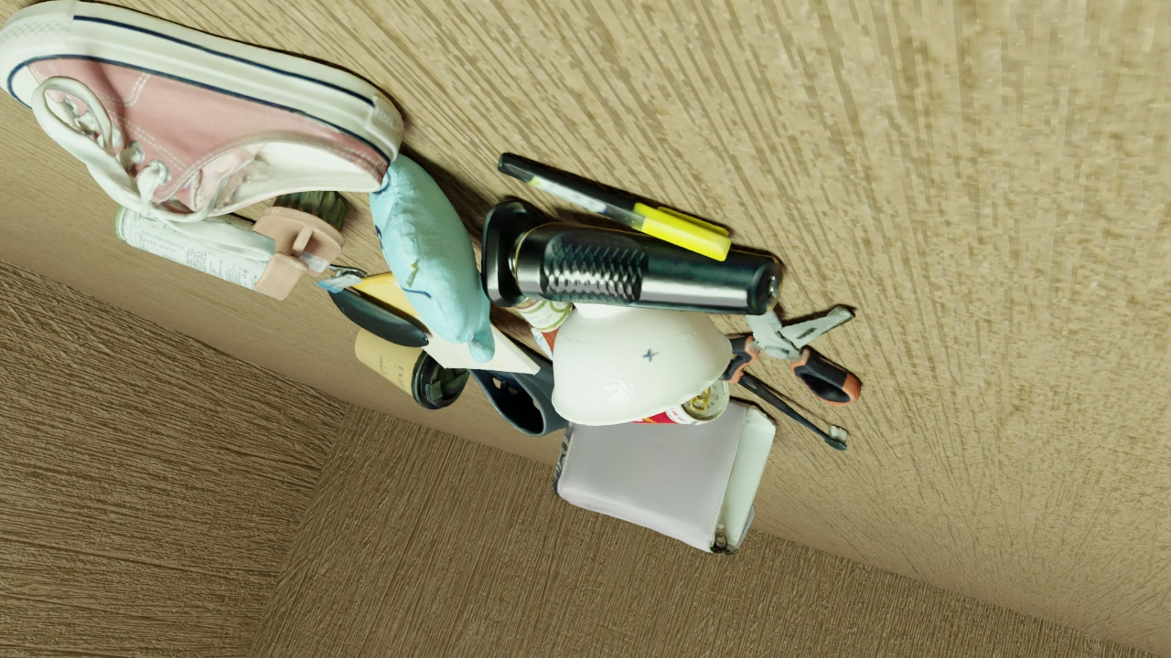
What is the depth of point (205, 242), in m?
0.733
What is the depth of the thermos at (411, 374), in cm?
100.6
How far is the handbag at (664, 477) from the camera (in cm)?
84.9
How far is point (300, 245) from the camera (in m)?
0.593
